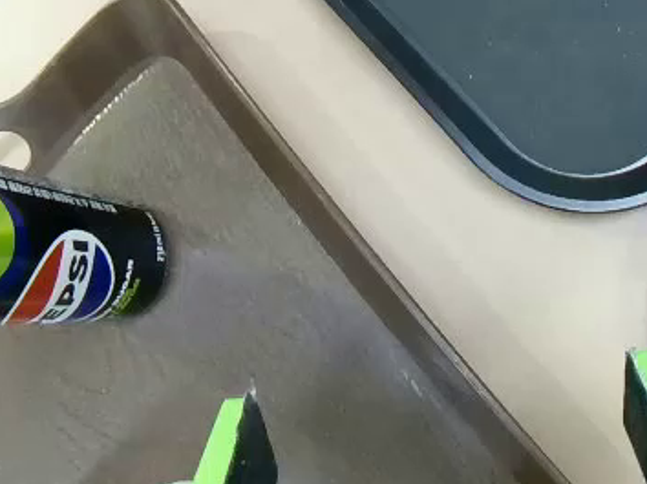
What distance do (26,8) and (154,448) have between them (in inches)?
8.79

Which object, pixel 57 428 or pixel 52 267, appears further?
pixel 57 428

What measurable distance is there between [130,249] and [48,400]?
0.105 metres

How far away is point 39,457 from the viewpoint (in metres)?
0.290

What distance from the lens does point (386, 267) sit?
0.801 ft

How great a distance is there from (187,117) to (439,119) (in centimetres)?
10.6

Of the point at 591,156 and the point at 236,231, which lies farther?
the point at 236,231

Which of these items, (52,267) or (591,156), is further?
(591,156)

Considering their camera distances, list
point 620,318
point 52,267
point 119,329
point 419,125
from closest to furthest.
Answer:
point 52,267 → point 620,318 → point 419,125 → point 119,329

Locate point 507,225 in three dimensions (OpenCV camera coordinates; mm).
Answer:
(67, -5, 235)

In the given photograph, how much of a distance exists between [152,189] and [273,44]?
0.079m

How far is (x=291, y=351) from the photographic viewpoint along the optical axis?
0.835 ft

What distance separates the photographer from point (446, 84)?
0.242 metres

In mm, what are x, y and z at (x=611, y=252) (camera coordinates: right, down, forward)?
(103, 5, 223)

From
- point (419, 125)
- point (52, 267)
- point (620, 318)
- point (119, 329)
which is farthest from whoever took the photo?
point (119, 329)

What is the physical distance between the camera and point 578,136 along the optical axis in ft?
0.745

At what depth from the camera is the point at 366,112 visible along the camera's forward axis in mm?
251

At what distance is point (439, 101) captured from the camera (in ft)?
0.797

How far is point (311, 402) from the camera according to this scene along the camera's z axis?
0.825 ft

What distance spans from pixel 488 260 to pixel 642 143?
0.072 meters

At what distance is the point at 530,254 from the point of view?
0.761 ft

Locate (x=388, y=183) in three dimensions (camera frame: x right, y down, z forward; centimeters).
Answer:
(2.4, -2.2, 24.8)

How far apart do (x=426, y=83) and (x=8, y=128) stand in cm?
19.3
